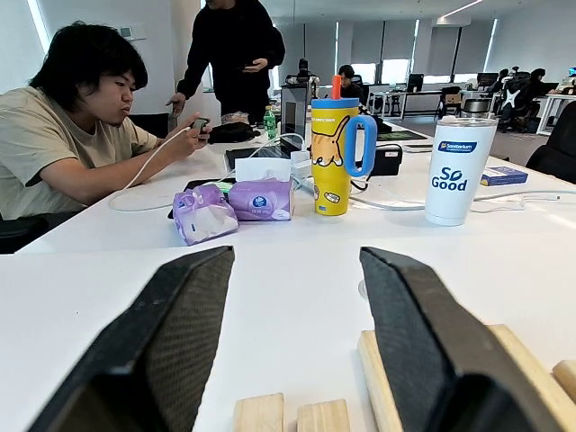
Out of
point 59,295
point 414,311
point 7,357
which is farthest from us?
point 59,295

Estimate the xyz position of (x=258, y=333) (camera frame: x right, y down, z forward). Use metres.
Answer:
(-0.036, 0.100, 0.278)

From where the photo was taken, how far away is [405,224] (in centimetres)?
49.2

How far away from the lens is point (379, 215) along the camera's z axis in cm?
52.9

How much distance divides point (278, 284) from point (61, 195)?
2.577 ft

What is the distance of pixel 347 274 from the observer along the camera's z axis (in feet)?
1.187

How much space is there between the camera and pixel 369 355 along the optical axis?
22.3 cm

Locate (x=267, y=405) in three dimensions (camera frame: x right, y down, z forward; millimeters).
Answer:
(-18, 120, 193)

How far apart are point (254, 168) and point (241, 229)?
12.5cm

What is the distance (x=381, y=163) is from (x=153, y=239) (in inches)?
23.63

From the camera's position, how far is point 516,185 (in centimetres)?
65.0

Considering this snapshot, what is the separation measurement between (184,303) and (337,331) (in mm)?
238

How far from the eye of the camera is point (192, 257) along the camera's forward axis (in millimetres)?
79

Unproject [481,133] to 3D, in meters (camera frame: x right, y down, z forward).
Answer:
(0.279, -0.152, 0.405)

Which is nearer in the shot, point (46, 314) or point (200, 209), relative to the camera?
point (46, 314)

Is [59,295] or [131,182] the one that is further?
[131,182]

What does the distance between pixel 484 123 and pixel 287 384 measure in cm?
44.4

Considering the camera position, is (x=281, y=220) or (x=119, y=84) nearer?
(x=281, y=220)

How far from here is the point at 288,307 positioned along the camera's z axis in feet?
1.017

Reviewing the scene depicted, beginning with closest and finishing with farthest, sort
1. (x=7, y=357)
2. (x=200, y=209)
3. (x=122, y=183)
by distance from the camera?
(x=7, y=357) < (x=200, y=209) < (x=122, y=183)

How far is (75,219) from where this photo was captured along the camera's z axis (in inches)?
22.19

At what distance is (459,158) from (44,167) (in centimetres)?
91.9

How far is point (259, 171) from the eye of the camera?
0.533 metres
